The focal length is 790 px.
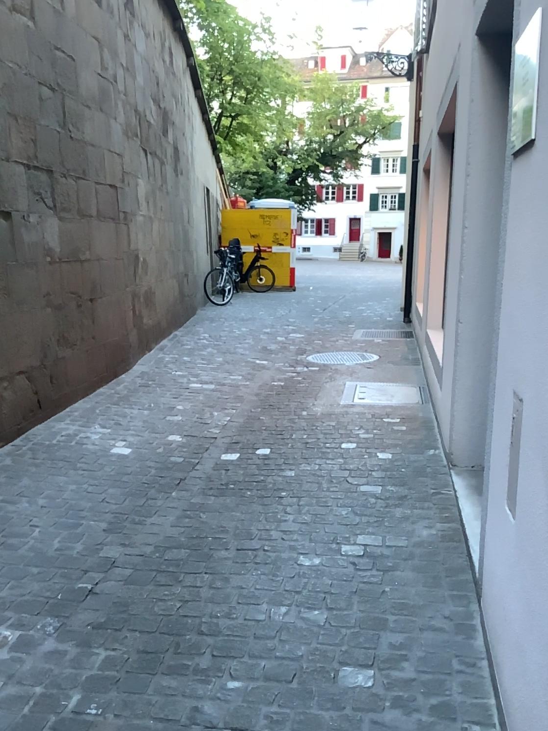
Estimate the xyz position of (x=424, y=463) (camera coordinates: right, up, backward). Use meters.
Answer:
(0.79, -0.51, -4.14)

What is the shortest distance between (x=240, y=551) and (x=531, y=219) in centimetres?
184

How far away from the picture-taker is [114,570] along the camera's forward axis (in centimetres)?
294

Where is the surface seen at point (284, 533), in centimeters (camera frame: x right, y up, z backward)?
(4, -70, -327)

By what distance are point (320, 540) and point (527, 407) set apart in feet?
5.27

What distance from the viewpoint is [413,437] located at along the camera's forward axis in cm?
460

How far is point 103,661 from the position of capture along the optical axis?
2.32 m

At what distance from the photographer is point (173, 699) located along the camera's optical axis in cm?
213

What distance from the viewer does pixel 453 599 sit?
2653mm

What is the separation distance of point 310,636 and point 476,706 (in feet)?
1.86

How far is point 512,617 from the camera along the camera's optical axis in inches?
72.9

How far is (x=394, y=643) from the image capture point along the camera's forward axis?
238 centimetres

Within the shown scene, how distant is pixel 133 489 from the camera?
3.82 metres

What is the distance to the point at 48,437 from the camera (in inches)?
181

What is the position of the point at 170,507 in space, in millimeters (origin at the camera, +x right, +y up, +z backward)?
(-478, -653, -3585)
